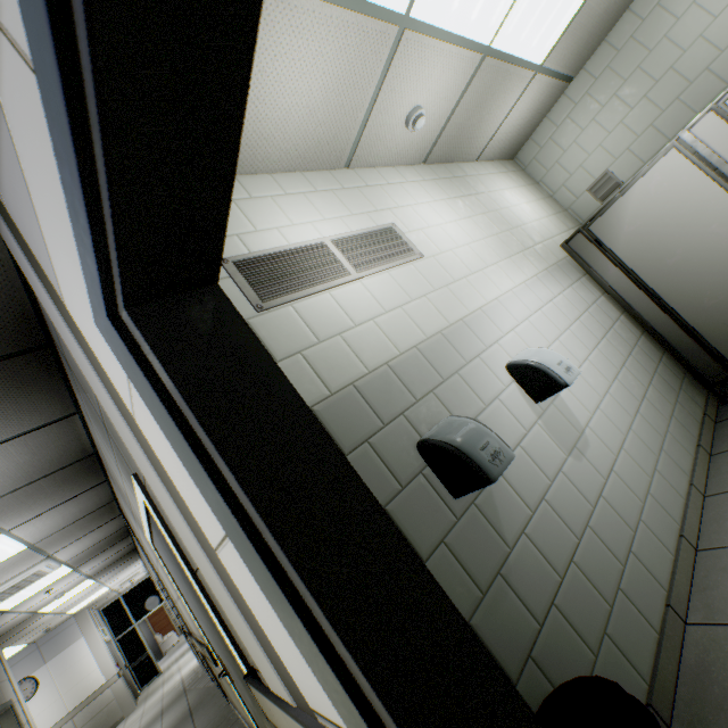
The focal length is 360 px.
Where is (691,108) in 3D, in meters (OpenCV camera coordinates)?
(3.09, -2.41, 3.44)

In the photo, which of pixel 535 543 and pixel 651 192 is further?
pixel 651 192

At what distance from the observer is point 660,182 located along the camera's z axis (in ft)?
9.27

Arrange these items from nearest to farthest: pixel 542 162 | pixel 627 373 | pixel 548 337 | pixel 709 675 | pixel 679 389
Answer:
1. pixel 709 675
2. pixel 548 337
3. pixel 627 373
4. pixel 679 389
5. pixel 542 162

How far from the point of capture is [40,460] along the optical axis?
10.6 ft

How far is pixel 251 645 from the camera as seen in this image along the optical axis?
43.9 inches

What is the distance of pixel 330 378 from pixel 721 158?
10.8 ft

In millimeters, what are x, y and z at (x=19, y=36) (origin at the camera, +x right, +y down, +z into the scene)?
(-505, -480, 535)

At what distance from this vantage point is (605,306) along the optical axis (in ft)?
11.1

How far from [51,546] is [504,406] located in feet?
21.3

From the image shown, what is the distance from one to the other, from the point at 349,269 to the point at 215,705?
726cm

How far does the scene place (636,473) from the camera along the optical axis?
224 cm

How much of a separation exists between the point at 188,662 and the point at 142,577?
448 cm

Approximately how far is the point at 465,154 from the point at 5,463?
498 centimetres

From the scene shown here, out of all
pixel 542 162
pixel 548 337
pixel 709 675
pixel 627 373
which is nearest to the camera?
pixel 709 675

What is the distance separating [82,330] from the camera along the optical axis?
124 centimetres

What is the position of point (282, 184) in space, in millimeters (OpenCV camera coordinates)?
(-513, -1130, 2297)

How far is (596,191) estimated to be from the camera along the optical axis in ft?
13.6

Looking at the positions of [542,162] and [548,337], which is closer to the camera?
[548,337]

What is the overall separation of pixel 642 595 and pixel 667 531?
526 millimetres

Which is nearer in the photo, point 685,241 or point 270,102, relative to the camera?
point 270,102

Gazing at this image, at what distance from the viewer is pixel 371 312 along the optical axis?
6.61ft

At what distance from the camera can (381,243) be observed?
2379 millimetres
